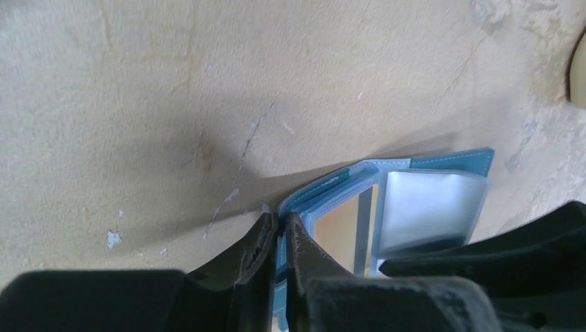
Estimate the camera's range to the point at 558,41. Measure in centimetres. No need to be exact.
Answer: The camera is 25 cm from the point at 558,41.
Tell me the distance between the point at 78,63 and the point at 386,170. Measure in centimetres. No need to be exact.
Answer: Around 17 cm.
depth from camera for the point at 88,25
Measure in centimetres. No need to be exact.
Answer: Estimated at 10 cm.
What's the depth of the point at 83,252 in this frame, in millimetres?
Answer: Approximately 122 mm.
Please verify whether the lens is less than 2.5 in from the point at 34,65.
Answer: nope
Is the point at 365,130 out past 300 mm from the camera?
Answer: nope
